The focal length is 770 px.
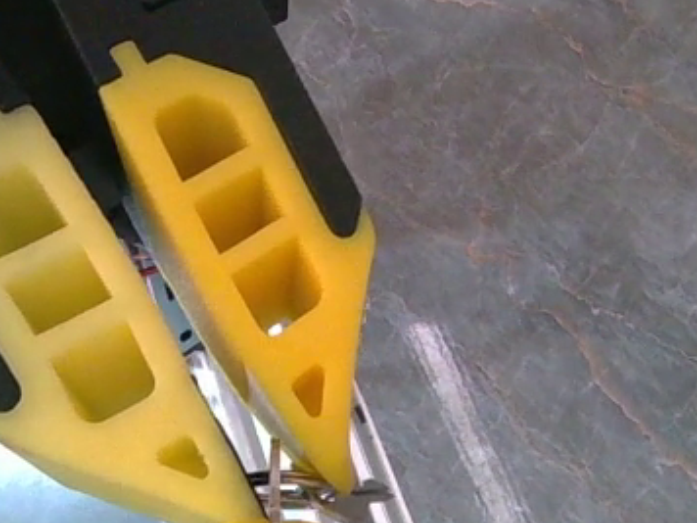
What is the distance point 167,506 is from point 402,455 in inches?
11.64

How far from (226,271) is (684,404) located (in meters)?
0.269

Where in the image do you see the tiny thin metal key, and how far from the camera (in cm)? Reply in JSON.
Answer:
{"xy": [269, 496], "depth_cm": 9.9}

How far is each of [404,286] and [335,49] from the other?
6.15 inches

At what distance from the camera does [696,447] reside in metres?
0.313

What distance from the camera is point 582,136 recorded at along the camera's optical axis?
366mm

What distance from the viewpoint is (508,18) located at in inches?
15.74

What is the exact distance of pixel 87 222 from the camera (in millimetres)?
97

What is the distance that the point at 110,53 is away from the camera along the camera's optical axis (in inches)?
4.07

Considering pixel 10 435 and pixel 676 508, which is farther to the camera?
pixel 676 508

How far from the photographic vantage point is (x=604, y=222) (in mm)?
351

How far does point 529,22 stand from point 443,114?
61 millimetres

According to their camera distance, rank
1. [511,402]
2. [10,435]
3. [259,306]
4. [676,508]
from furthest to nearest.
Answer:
[511,402] → [676,508] → [259,306] → [10,435]

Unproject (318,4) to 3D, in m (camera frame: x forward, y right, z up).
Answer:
(0.476, -0.019, 0.159)

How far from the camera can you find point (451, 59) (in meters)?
0.414

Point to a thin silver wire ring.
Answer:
[322,490]

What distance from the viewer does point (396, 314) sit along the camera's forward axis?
400mm

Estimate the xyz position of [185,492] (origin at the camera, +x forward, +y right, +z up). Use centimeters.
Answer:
(9.5, -2.1, -2.9)

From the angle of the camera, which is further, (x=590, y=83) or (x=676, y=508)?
(x=590, y=83)
